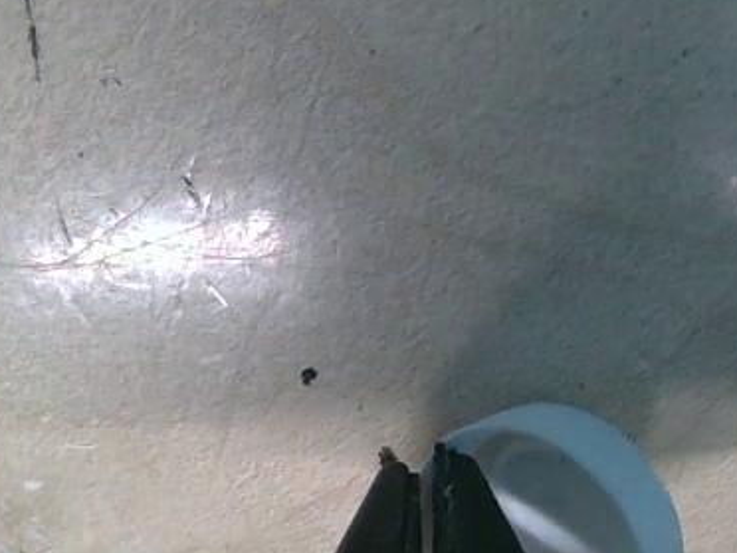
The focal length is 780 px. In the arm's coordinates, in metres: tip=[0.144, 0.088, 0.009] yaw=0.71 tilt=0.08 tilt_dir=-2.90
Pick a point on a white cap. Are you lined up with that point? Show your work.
White cap: at (575, 548)
Where the gripper would land: (433, 453)
Gap right in the picture ≈ 0.018 m
Gap up in the picture ≈ -0.009 m
Picture right, in the arm's axes = (cos(yaw), sin(yaw)) = (cos(0.71), sin(0.71)) = (0.758, 0.652)
Picture up, in the arm's axes = (-sin(yaw), cos(yaw)) = (-0.652, 0.758)
Move = gap right · picture right + gap up · picture up = 0.018 · (0.758, 0.652) + (-0.009) · (-0.652, 0.758) = (0.020, 0.005) m
Goal = tip + move = (0.144, 0.088) + (0.020, 0.005) = (0.164, 0.093) m
Length of the move = √(0.020² + 0.005²) = 0.021 m
Lined up (within 0.02 m)? 0.021 ≥ 0.02, so no
